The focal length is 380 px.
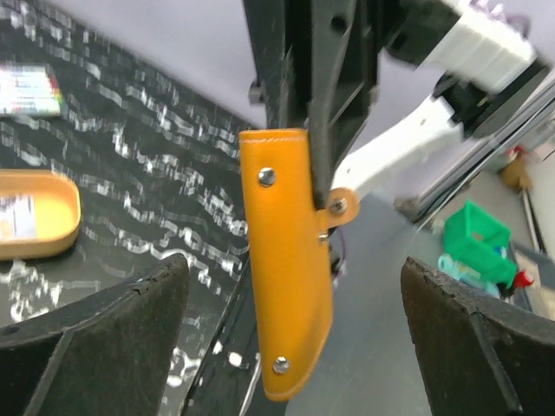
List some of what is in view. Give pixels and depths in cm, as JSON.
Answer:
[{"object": "oval yellow-orange tray", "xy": [60, 217], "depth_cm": 50.3}]

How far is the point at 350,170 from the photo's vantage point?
51.9cm

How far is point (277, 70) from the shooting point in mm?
173

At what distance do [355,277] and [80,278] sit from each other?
434mm

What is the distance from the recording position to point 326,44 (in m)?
0.165

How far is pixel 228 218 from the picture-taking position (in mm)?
628

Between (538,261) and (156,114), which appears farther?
(538,261)

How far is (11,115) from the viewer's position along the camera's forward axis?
0.570 m

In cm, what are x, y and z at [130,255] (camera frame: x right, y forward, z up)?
(-19.8, 51.8, -6.4)

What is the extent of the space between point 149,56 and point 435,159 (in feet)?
2.121

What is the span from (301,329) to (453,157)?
2.464 ft

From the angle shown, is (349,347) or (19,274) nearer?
(19,274)

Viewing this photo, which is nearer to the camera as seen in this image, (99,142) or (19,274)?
(19,274)

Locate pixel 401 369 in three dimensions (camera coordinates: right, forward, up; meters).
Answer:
(0.202, 0.592, -0.262)

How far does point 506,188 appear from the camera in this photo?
137.93 inches

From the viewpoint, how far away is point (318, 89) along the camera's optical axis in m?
0.167

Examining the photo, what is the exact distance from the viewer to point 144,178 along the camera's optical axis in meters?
0.606

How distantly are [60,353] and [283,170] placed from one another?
89 mm
